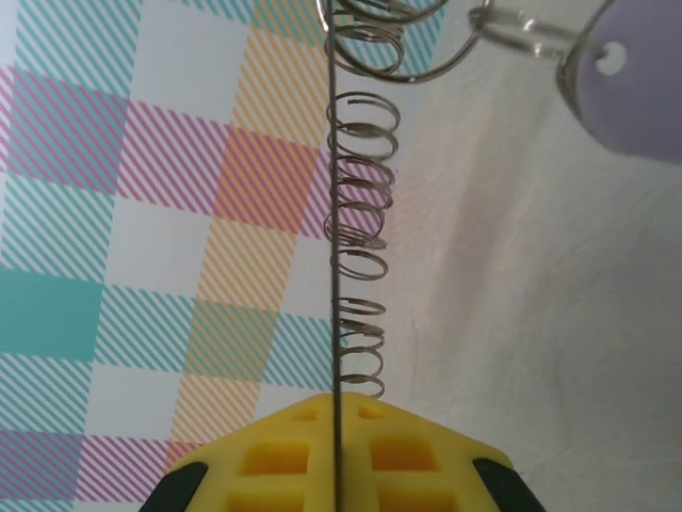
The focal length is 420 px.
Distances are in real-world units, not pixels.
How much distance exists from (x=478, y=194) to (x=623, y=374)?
0.144m

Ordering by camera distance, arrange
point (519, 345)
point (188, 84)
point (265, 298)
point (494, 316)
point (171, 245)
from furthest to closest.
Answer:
1. point (265, 298)
2. point (171, 245)
3. point (188, 84)
4. point (494, 316)
5. point (519, 345)

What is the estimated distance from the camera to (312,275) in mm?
446

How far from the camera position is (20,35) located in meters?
0.338

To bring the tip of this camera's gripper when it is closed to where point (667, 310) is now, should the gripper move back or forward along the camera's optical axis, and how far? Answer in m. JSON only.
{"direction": "forward", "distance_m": 0.054}

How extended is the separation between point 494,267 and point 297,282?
243 millimetres

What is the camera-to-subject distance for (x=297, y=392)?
0.482m

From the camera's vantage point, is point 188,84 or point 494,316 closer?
point 494,316

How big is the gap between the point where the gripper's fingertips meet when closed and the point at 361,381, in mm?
315

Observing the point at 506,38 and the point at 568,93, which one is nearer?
the point at 568,93

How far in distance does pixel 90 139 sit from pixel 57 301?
160mm

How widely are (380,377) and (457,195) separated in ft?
0.548

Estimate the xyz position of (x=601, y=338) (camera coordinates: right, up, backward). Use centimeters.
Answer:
(10.9, -3.3, -16.9)

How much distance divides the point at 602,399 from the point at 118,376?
0.435m

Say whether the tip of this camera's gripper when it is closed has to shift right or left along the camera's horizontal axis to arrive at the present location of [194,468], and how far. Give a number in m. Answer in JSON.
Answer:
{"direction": "left", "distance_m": 0.022}

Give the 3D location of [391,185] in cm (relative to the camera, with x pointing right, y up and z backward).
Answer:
(5.8, 7.4, -42.7)

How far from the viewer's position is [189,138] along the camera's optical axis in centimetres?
38.5

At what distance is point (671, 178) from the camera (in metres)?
0.154

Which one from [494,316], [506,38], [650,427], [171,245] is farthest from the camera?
[171,245]

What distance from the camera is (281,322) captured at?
45.4 cm

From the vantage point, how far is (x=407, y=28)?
1.295 ft

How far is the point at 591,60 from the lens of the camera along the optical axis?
20.2cm

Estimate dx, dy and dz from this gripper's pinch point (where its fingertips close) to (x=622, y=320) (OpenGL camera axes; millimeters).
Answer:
(112, 11, -69)

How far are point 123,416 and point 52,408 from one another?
0.069 metres

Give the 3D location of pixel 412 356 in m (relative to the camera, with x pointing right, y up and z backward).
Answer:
(0.058, -0.074, -0.314)

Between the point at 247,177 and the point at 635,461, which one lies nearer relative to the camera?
the point at 635,461

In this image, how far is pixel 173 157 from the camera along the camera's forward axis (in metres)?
0.387
